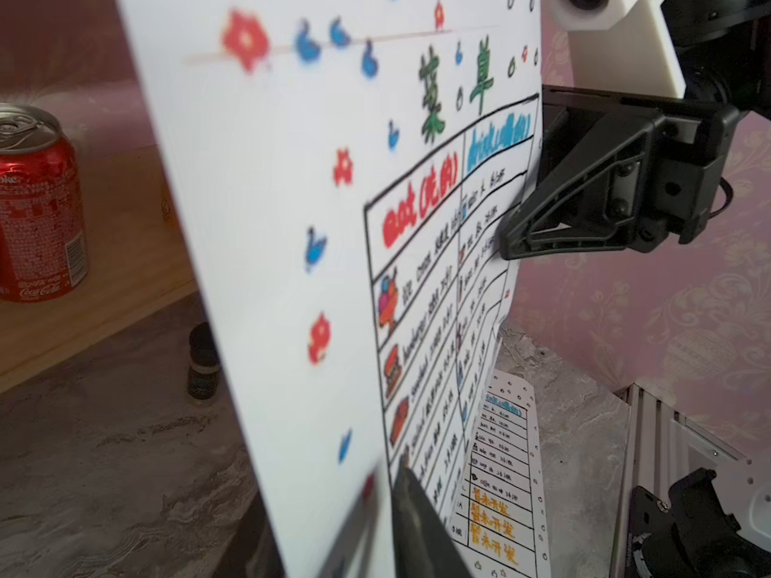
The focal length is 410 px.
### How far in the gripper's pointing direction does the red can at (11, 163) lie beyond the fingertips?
16.2cm

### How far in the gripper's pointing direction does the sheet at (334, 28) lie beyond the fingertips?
1.2cm

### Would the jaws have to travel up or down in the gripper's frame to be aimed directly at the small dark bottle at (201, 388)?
down

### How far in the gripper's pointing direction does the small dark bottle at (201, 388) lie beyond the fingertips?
29.8cm

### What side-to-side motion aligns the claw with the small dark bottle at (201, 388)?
left: 16.2cm

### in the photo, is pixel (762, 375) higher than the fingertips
yes

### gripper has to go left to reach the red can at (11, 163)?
yes

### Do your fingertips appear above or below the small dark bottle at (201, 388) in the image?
below

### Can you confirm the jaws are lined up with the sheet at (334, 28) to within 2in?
no

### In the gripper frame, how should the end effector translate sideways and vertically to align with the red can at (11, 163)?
left: 18.3cm, then up: 2.9cm

